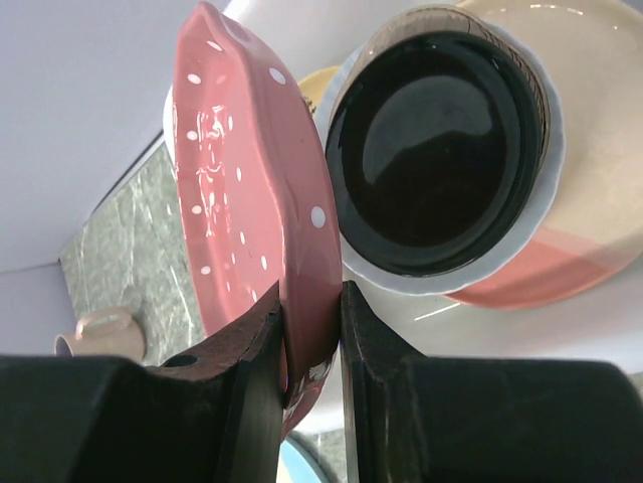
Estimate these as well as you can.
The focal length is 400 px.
Need to know the nearer one: the spot at pixel (173, 179) or the spot at pixel (549, 45).
The spot at pixel (549, 45).
Which is farther away in this picture, the spot at pixel (29, 226) or the spot at pixel (179, 310)?
The spot at pixel (29, 226).
In this photo, does the spot at pixel (58, 301) lie less than 2000 millimeters from the point the shot was taken from?
Yep.
Quick one: depth of the spot at pixel (122, 194), in millimeters?
Around 688 millimeters.
depth from camera for the spot at pixel (547, 316)
(Unit: millimeters)
Around 297 millimeters.
What distance separates the spot at pixel (179, 310) from the spot at pixel (58, 301), in millimeters?
Around 512 millimeters.
How far are the spot at pixel (173, 179) and the spot at pixel (122, 194) from each other, in millimeters?
Around 170 millimeters.
